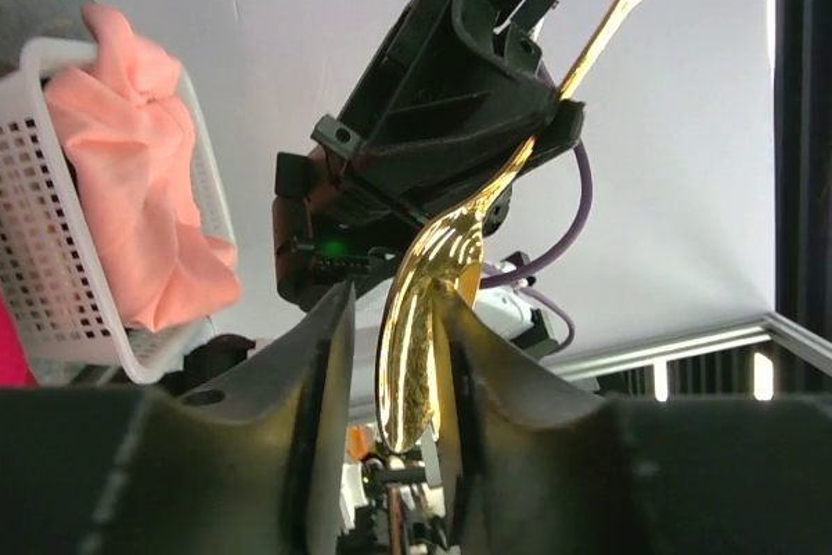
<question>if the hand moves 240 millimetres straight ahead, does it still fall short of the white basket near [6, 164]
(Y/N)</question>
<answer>N</answer>
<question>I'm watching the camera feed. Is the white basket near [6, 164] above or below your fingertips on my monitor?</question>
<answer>above</answer>
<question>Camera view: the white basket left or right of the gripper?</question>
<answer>left</answer>
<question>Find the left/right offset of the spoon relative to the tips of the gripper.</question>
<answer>3 millimetres right</answer>
